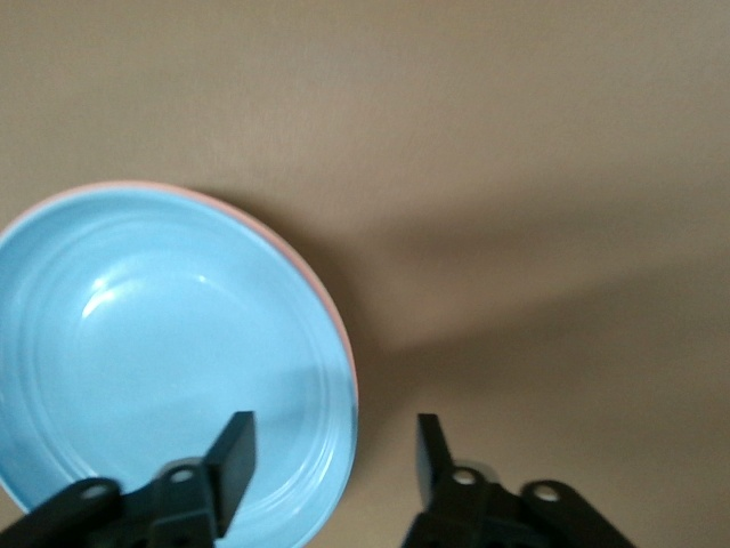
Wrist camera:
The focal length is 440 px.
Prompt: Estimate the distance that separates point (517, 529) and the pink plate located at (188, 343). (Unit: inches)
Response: My estimate is 7.3 inches.

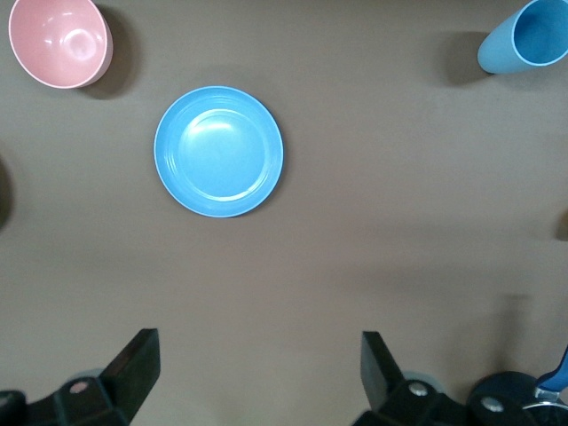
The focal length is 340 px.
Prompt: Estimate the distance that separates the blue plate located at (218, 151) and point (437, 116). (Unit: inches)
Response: My estimate is 13.5 inches.

